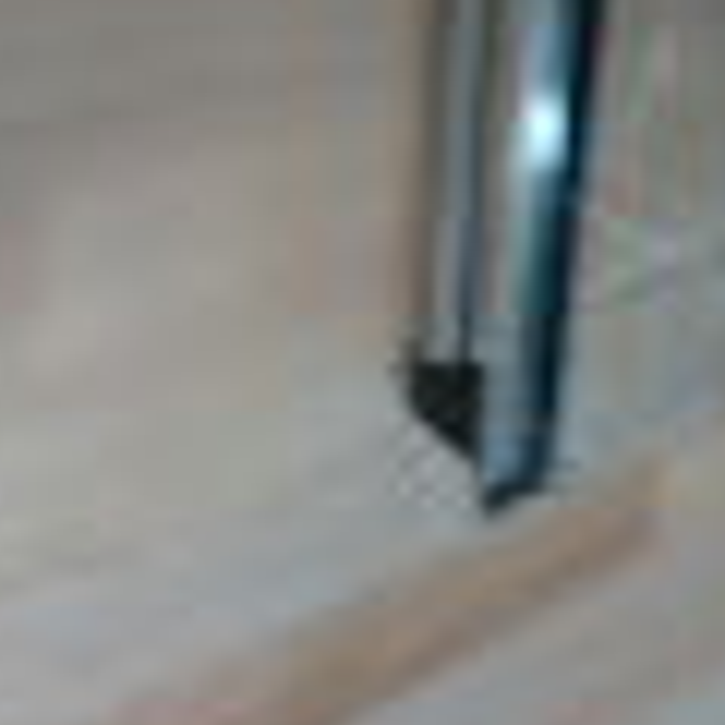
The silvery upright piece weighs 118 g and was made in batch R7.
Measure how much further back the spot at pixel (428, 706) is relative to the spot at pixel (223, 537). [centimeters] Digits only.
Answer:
7.1
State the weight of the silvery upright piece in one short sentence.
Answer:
The silvery upright piece weighs 118 g.
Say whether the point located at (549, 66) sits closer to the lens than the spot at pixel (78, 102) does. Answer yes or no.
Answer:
No
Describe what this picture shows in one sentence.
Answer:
A blurry close-up shows upright silvery strips with black parts at their lower end, against a pale, wood-look surface.
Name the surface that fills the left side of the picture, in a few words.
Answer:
a pale wood-look surface
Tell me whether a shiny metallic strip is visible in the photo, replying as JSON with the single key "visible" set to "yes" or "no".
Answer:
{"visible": "yes"}
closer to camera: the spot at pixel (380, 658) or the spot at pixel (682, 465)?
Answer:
spot at pixel (380, 658)
